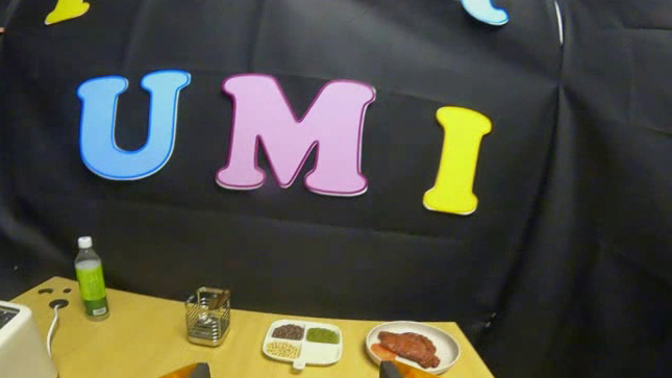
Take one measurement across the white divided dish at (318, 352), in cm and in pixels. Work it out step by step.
Physical size ≈ 16.0 cm
Edges: (262, 342), (341, 348)
Size in the image = √((341 − 262)² + (348 − 342)²) = 79 px
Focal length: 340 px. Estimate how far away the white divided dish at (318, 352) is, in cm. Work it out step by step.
Distance from the camera = focal length × physical size / size in the image = 340 × 16.0 / 79 = 68.9 cm
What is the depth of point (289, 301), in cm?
86.9
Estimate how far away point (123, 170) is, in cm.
79.6
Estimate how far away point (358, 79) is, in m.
0.73
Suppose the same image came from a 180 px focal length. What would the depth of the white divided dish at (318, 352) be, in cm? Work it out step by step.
Distance from the camera = focal length × physical size / size in the image = 180 × 16.0 / 79 = 36.5 cm
